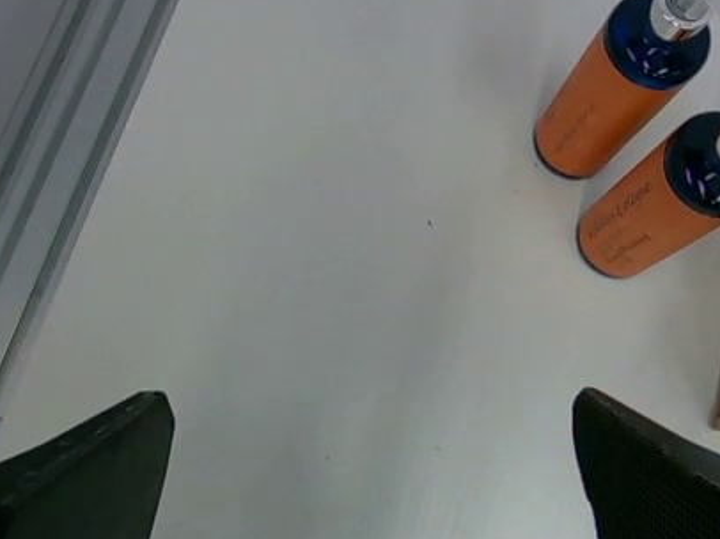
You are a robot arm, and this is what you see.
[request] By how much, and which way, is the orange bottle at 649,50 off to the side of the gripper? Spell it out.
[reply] right by fourteen centimetres
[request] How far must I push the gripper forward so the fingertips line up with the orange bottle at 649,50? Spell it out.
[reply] twenty-five centimetres
